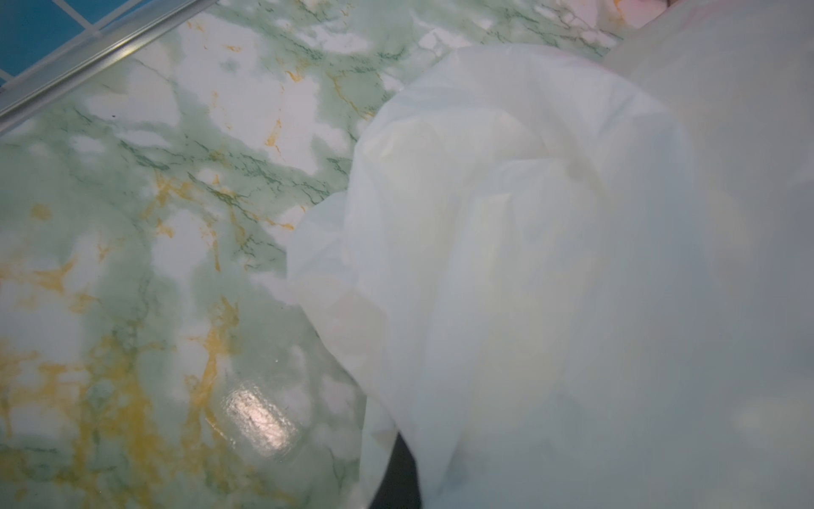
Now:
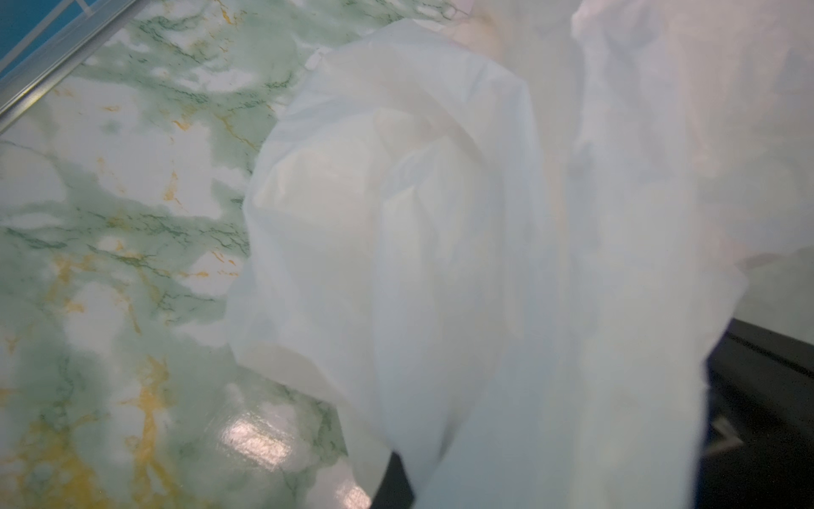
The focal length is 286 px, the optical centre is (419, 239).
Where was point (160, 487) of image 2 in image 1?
[209, 437]
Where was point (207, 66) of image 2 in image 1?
[327, 26]
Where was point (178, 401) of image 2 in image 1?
[242, 351]
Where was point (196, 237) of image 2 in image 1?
[288, 187]
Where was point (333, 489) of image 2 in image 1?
hidden
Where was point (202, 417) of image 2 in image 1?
[262, 374]
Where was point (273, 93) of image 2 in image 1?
[384, 63]
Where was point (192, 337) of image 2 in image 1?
[267, 287]
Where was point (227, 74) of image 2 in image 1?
[344, 37]
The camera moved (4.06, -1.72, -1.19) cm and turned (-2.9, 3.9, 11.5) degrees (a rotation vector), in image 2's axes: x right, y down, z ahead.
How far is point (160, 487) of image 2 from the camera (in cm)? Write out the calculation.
Match in image 1: (209, 437)
Lens distortion: small, but non-square pixels can throw off triangulation
Depth by eye ≈ 13.8 cm
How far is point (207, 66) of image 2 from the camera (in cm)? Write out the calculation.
Match in image 1: (327, 26)
Lens distortion: small, but non-square pixels can throw off triangulation
Depth by eye ≈ 18.4 cm
